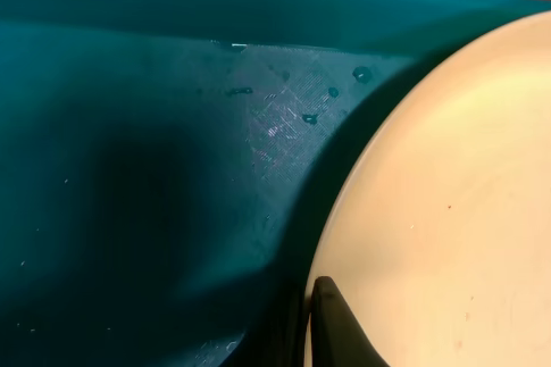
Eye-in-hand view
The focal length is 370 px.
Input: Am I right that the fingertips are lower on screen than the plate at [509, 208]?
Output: Yes.
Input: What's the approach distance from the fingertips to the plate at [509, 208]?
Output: 3.0 cm ahead.
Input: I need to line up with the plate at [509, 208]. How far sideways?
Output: Maybe 6.7 cm right.
